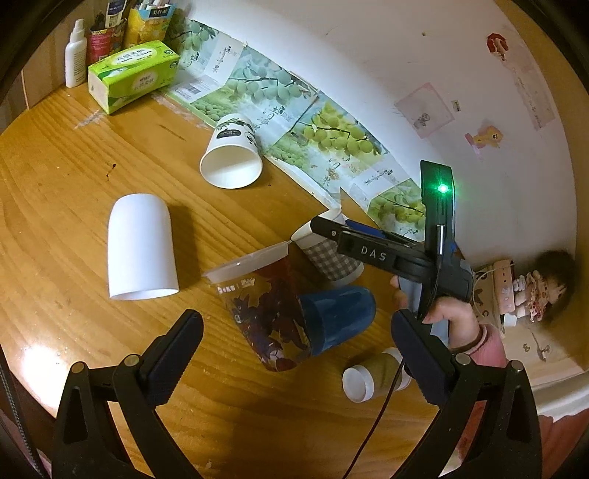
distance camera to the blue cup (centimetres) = 22.7
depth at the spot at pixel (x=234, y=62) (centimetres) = 28.0
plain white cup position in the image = (x=140, y=241)
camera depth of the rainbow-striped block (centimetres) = rainbow-striped block not found
